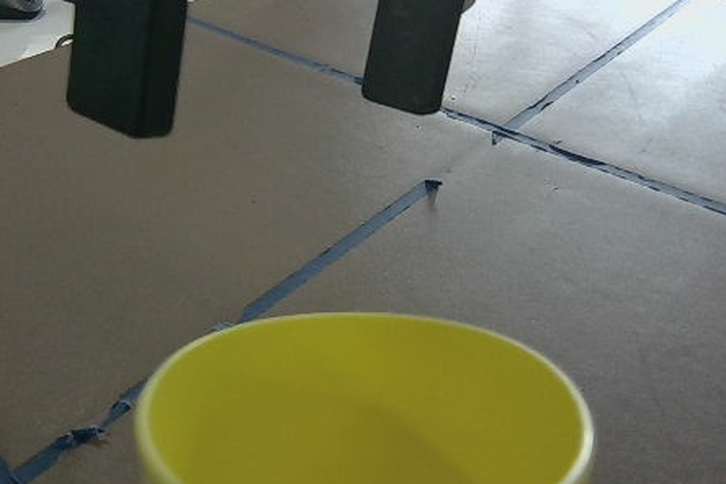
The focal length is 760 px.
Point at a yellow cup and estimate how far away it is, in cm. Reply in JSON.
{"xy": [337, 434], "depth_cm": 15.5}
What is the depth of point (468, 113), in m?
0.584
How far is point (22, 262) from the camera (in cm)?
44.5
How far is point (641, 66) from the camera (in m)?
0.648
